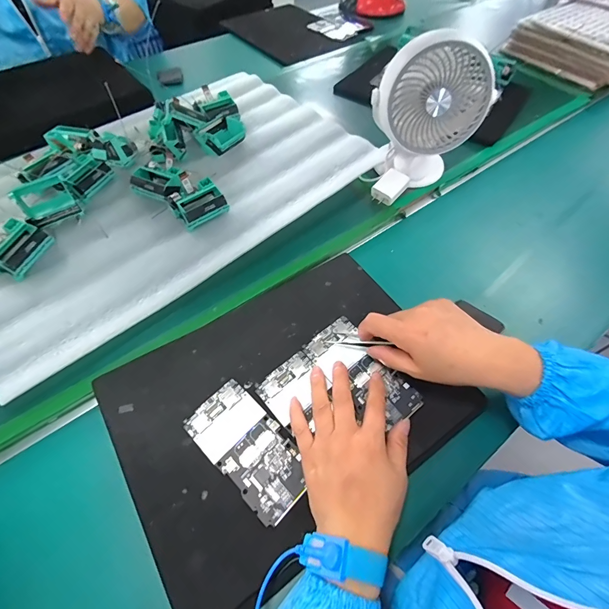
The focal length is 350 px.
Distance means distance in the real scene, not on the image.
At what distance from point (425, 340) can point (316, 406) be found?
0.400 feet

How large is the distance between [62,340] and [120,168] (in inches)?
11.48

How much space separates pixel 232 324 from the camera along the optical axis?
1.360ft

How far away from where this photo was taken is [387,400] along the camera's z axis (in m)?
0.363

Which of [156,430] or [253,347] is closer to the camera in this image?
[156,430]

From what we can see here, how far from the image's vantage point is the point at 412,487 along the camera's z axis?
357mm

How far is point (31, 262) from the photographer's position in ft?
1.464

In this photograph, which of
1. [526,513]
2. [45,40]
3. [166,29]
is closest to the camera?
[526,513]

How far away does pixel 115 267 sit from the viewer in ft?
1.522

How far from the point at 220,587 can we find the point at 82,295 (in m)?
0.357

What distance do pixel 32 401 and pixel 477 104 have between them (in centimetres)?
64.7

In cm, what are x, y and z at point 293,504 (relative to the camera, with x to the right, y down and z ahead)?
(-1.0, 18.1, 31.4)

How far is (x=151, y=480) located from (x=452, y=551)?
25.6 centimetres

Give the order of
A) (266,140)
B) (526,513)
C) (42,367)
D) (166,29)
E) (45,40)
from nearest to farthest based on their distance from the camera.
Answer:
(526,513)
(42,367)
(266,140)
(45,40)
(166,29)

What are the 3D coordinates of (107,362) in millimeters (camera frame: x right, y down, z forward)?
(-218, 65, 384)

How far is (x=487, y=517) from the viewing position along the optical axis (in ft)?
0.809

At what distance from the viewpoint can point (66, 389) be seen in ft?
1.230

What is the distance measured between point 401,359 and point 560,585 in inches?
7.68

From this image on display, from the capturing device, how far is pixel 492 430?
1.215ft

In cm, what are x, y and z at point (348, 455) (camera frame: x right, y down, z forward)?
(3.8, 13.2, 30.4)

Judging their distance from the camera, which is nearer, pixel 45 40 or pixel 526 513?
pixel 526 513

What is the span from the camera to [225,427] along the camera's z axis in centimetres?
34.8

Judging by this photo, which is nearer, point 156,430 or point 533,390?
point 533,390
